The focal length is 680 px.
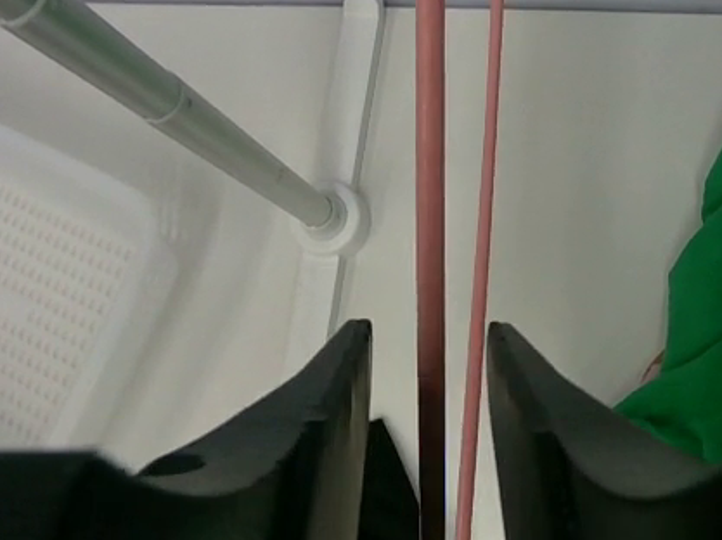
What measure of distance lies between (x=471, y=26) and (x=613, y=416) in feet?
1.603

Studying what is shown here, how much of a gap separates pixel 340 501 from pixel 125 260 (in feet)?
1.668

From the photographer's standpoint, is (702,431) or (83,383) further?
(83,383)

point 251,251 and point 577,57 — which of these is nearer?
point 577,57

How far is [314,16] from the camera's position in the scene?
22.26 inches

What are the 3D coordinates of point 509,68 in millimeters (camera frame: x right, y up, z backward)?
(115, 156, -510)

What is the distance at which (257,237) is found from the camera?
1.801ft

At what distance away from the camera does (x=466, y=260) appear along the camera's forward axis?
1.632ft

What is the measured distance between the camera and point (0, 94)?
64.5 centimetres

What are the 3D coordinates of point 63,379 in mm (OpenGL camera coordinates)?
(-237, -87, -572)

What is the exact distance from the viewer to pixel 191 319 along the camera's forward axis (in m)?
0.553

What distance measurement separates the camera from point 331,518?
0.309ft

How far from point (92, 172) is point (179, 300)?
0.421ft

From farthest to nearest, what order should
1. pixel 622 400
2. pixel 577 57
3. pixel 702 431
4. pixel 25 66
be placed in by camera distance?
pixel 25 66, pixel 577 57, pixel 622 400, pixel 702 431

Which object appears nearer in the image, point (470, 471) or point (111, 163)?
point (470, 471)

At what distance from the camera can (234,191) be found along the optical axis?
1.844 feet

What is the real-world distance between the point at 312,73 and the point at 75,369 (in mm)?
305

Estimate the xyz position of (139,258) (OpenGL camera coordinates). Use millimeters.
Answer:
(-142, 8, -455)

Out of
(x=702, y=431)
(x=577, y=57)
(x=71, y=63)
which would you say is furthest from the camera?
(x=577, y=57)

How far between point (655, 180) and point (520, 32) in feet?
0.516

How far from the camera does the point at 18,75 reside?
2.110 feet

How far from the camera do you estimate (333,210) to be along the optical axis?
0.490 m

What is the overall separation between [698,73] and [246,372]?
406 millimetres
